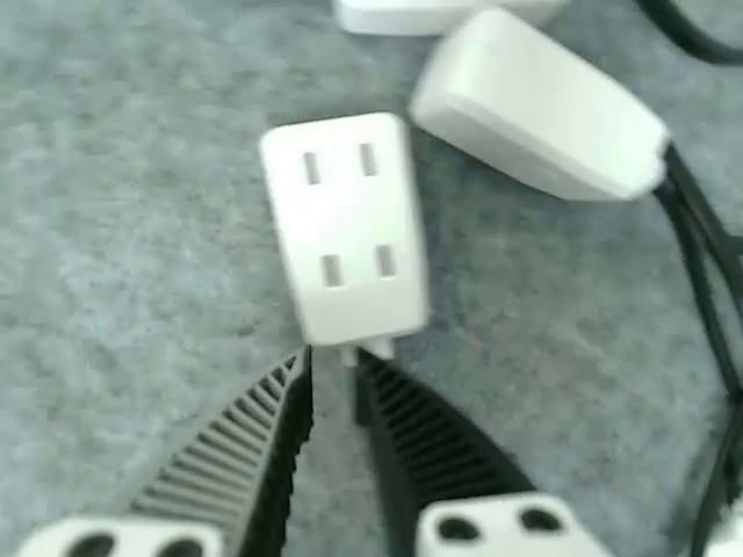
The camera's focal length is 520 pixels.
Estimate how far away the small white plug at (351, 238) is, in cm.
11.8
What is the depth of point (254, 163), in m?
0.127
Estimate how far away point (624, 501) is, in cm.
15.7
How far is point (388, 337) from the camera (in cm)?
13.5
